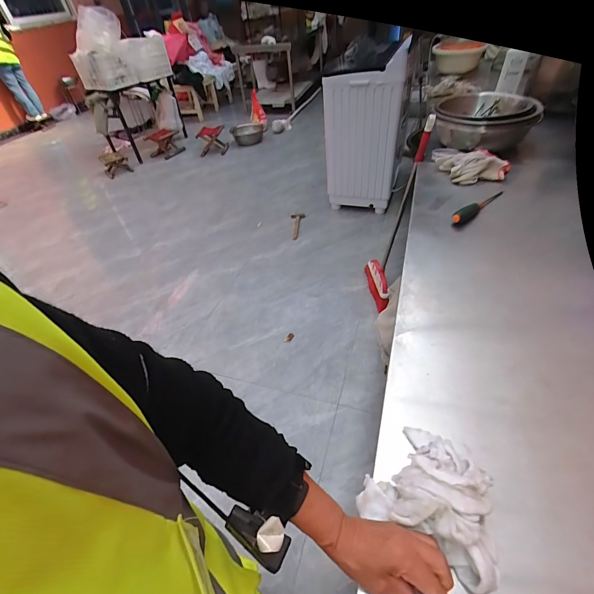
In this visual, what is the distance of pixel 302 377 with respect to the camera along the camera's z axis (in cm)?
148.7

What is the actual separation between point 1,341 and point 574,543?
572 millimetres

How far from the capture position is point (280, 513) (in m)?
0.343

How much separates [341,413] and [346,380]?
0.177 metres

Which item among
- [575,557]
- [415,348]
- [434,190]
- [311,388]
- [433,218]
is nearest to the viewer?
[575,557]

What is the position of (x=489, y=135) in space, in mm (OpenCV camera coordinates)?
(654, -548, 1085)

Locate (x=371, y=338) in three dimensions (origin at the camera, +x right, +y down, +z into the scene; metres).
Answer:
(0.406, 0.227, 1.736)

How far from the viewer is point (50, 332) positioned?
0.154 meters

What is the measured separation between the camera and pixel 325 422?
1.367 meters

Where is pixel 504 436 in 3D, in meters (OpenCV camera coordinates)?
(0.292, 0.198, 0.452)

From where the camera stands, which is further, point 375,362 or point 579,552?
point 375,362

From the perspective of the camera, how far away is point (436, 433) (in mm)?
463

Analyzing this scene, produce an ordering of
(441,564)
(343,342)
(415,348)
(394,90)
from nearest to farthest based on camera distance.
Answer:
(441,564) < (415,348) < (343,342) < (394,90)

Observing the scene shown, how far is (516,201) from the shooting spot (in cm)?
88.6

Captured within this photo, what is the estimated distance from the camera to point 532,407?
476 mm

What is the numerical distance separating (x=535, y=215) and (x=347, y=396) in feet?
3.190

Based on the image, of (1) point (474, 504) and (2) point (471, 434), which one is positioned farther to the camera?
(2) point (471, 434)

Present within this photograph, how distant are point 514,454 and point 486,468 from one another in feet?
0.155

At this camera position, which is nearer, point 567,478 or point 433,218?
point 567,478

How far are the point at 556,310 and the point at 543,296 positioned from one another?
0.130ft

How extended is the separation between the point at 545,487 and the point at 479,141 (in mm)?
1093

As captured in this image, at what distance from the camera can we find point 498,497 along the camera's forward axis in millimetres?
398

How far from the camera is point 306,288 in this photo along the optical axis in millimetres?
2020
